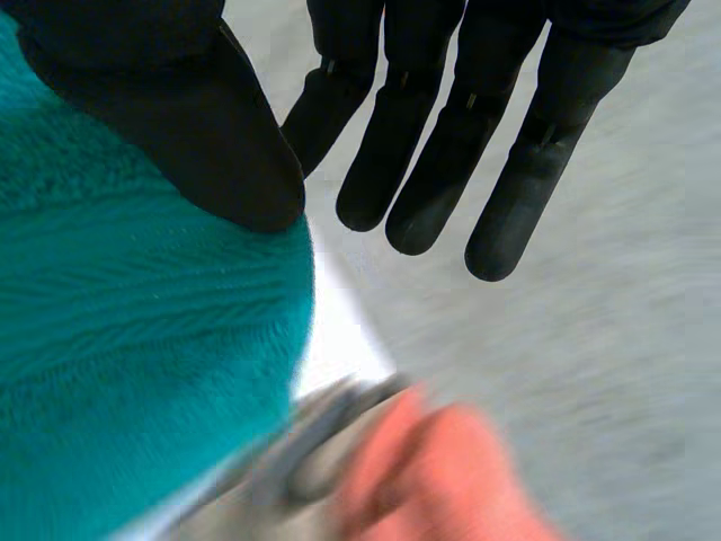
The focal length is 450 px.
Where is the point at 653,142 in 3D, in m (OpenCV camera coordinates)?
(0.322, -0.135, 0.476)

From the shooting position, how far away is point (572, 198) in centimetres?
50.8

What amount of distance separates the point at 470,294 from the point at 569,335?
126mm

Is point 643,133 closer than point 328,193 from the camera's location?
Yes

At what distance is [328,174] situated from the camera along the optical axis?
58.4 cm

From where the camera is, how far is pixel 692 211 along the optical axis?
0.477 meters

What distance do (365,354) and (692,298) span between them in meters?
0.393

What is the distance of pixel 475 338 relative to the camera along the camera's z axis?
56.8 cm

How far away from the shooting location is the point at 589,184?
0.500 m

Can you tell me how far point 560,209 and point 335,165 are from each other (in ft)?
0.919

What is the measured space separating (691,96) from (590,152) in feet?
0.349

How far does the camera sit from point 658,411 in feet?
1.710

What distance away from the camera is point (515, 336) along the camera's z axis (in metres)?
0.553

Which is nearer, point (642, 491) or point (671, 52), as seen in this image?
point (671, 52)

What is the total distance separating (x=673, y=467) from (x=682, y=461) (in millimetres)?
12

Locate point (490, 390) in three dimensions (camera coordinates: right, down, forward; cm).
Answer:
(17.3, 16.0, 57.4)

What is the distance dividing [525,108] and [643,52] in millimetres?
126

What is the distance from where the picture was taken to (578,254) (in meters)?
0.517

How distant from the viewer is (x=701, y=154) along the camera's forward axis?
0.466 metres

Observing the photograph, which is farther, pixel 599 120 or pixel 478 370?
pixel 478 370

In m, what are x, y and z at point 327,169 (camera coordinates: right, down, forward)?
(-0.038, -0.127, 0.583)
